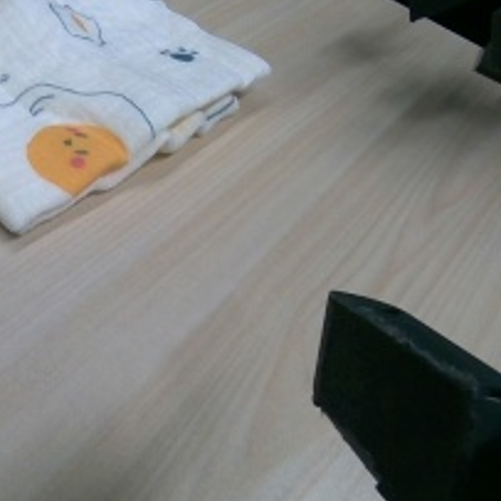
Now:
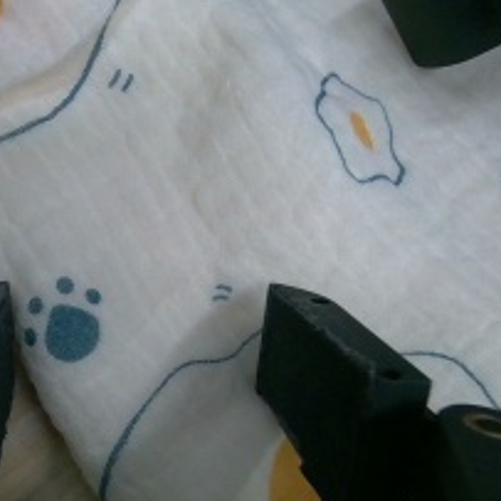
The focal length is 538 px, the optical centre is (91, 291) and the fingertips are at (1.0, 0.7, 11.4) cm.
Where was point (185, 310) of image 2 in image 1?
out of view
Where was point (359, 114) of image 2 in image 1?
[78, 17]
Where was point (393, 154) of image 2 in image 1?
[97, 35]
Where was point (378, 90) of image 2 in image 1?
[91, 13]
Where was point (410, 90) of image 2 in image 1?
[104, 13]
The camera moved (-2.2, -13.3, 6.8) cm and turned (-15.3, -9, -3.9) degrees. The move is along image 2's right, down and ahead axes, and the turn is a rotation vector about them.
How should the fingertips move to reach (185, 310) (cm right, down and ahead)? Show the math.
Match in image 1: out of view, so can't triangulate
Estimated depth: about 10.6 cm
Right of the camera = (x - centre x) * depth / focal length = (185 - 91) * 10.6 / 538 = 1.9 cm
Down from the camera = (y - centre y) * depth / focal length = (310 - 291) * 10.6 / 538 = 0.4 cm
Offset = (right, down, depth) - fingertips = (1.9, 0.4, 10.6) - (1.0, 0.7, 11.4) = (0.9, -0.3, -0.8) cm
Between the fingers? yes
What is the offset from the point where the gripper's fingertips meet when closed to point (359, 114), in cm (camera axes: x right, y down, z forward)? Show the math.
Match in image 1: (78, 17)
Lens distortion: small
Corrected for the turn = (78, 17) rotated by (15.3, 9, 3.9) degrees = (198, -201)
Parallax in y = -201 - 114 = -315 px
Pixels from centre = -201 - 291 = -492 px
Depth = (focal length * move down - pixels from centre * move ahead) / parallax = (538 * (-13.3) - (-492) * 6.8) / (-315) = (-7155.4 - (-3345.6)) / (-315) = -3809.8 / (-315) = 12.1 cm
Right of the camera = (x - centre x) * depth / focal length = (359 - 91) * 12.1 / 538 = 6.0 cm
Down from the camera = (y - centre y) * depth / focal length = (114 - 291) * 12.1 / 538 = -4.0 cm
Offset = (right, down, depth) - fingertips = (6.0, -4.0, 12.1) - (1.0, 0.7, 11.4) = (5.0, -4.7, 0.7) cm
Between the fingers? no
